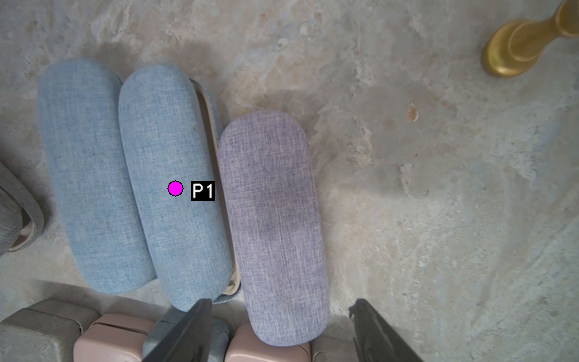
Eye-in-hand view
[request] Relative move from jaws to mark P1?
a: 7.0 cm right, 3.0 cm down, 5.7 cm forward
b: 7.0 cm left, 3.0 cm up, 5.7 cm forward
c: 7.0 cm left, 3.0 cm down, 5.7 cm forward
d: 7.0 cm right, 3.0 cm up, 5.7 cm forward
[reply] b
